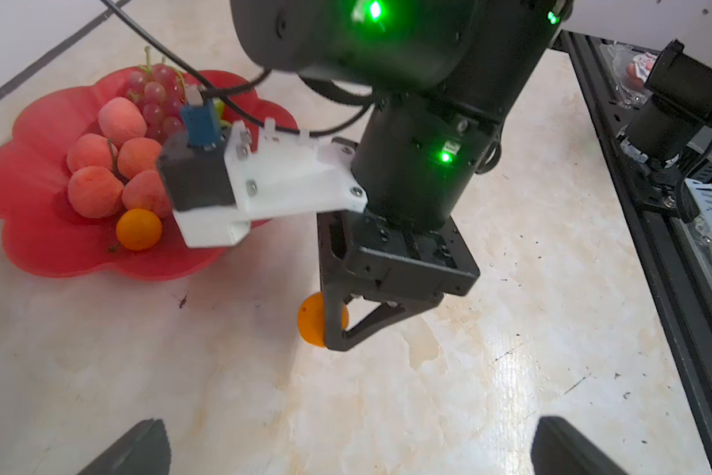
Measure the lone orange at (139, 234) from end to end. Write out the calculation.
Actual span ≈ 3.2 cm
Edges: (139, 208), (139, 250)
Span in the image = 250 - 208 = 42 px
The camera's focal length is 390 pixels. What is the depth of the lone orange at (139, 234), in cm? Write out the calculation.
Depth = focal length · actual span / span in the image = 390 · 3.2 / 42 = 29.7 cm
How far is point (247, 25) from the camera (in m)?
0.116
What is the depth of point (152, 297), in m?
0.307
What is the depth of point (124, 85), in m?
0.393
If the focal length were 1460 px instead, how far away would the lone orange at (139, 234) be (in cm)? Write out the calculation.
Depth = focal length · actual span / span in the image = 1460 · 3.2 / 42 = 111.2 cm
